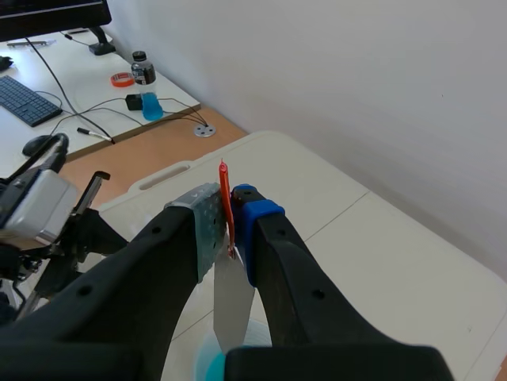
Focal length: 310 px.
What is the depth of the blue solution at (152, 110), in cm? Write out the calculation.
Physical size: about 9.0 cm
Edge pixels: (151, 93), (153, 120)
Size in the image = sqrt((153 - 151)^2 + (120 - 93)^2) = 27 px
Depth = focal length * physical size / size in the image = 310 * 9.0 / 27 = 103.3 cm
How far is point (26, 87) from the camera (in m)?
1.16
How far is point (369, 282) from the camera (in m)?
0.45
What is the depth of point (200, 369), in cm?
31.0
